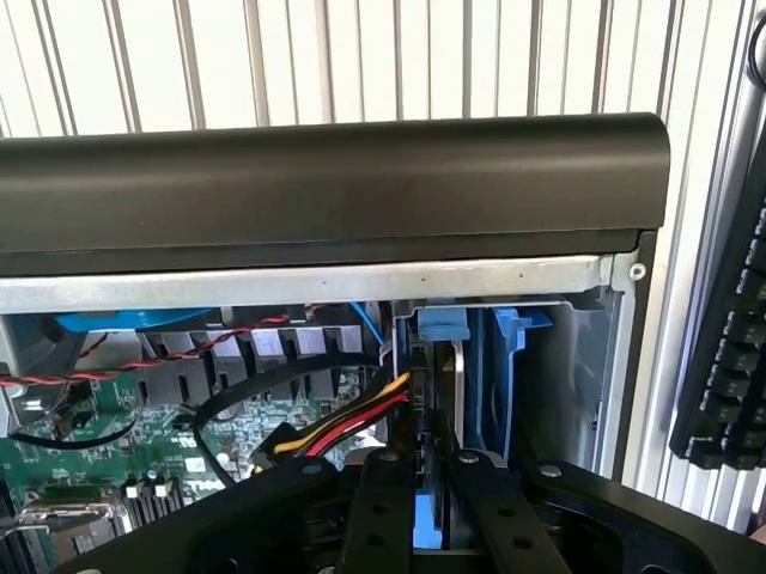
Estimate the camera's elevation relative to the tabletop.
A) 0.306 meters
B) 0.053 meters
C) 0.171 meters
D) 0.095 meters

A

